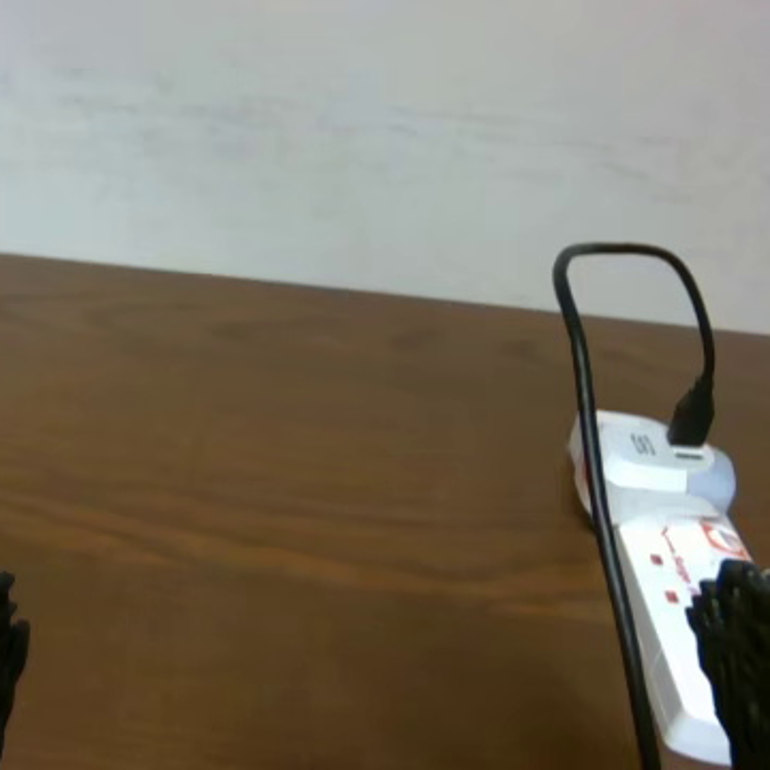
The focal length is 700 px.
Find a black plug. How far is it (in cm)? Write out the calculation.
Pixel: (687, 428)
Endpoints: (683, 446), (704, 376)
Size in the image = √((704 − 683)² + (446 − 376)²) = 73 px
Physical size ≈ 3.6 cm
Distance = focal length × physical size ÷ size in the image = 700 × 3.6 ÷ 73 = 34.5 cm
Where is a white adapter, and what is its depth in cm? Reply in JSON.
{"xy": [670, 482], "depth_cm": 31.9}
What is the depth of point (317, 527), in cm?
34.8
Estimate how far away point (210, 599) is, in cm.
30.4
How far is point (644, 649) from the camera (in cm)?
28.3
